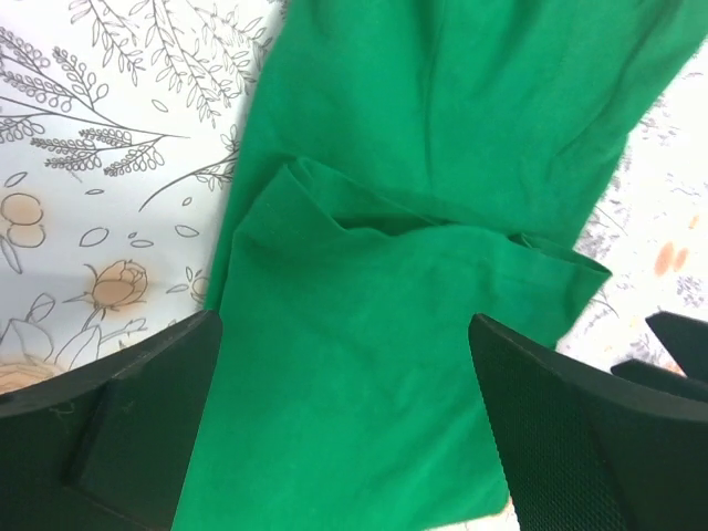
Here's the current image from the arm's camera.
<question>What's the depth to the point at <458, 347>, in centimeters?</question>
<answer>The point at <458, 347> sits 24.3 cm from the camera.</answer>
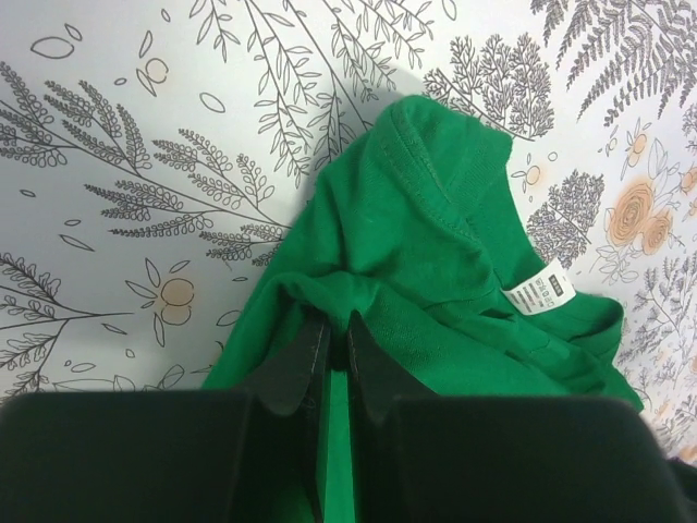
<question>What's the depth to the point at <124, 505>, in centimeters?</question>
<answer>The point at <124, 505> sits 2.9 cm from the camera.</answer>
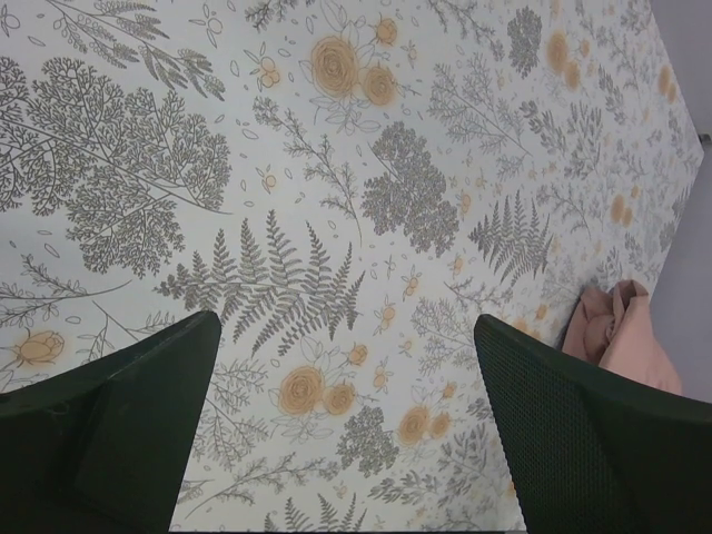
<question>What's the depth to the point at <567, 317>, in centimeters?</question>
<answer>The point at <567, 317> sits 57.5 cm from the camera.</answer>
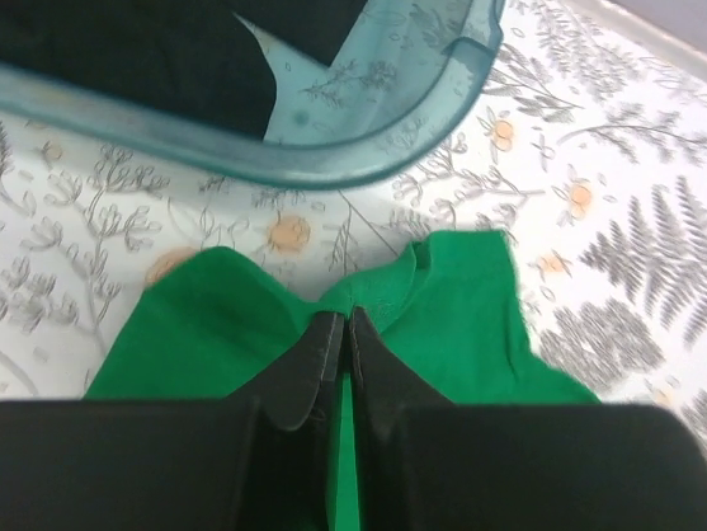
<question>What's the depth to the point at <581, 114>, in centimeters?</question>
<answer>The point at <581, 114> sits 28.8 cm from the camera.</answer>
